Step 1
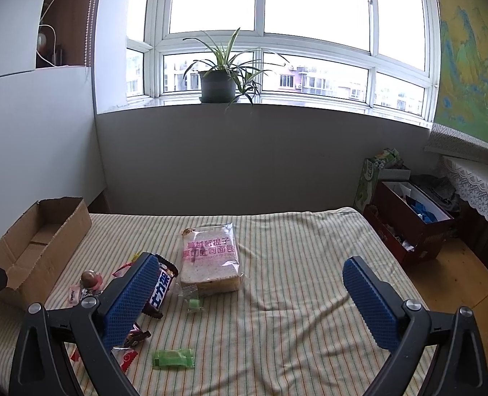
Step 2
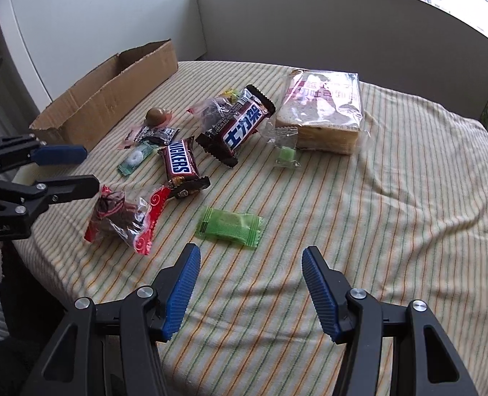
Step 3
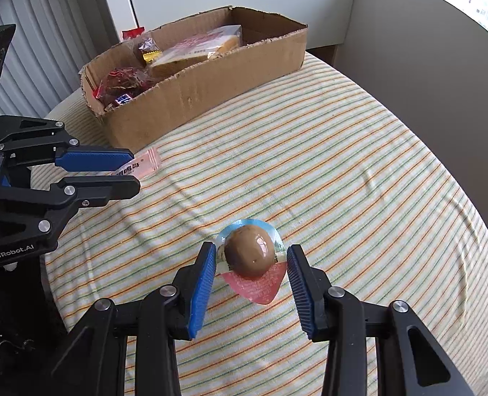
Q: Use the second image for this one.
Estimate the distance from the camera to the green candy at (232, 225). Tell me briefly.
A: Maybe 15.9 cm.
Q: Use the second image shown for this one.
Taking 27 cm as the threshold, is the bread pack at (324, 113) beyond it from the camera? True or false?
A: False.
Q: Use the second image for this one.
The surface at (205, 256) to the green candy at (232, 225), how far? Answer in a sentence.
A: It comes to 2.9 cm.
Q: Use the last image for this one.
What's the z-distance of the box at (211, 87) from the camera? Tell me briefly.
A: 20.8 cm from the camera.
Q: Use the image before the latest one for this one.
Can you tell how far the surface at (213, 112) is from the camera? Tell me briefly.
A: Roughly 20.9 cm.
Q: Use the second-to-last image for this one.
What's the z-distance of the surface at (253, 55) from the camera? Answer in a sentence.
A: That's 69.5 cm.
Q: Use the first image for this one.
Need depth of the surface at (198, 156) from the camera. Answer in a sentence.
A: It's 79.2 cm away.
